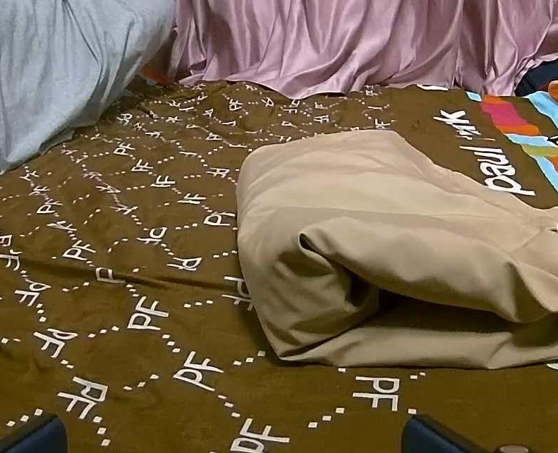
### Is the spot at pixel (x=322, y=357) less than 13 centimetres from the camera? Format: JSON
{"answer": false}

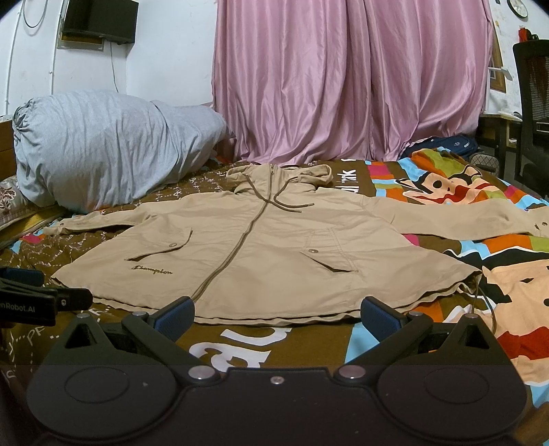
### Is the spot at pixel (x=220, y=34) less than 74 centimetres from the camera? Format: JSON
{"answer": false}

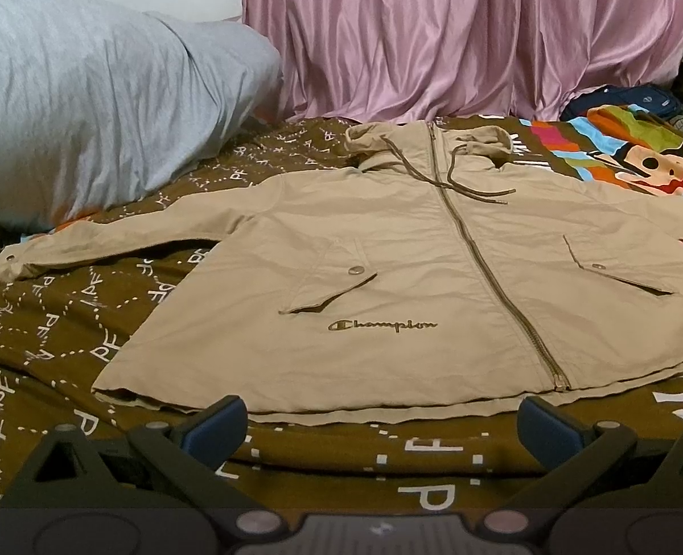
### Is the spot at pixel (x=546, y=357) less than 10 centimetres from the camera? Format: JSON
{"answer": false}

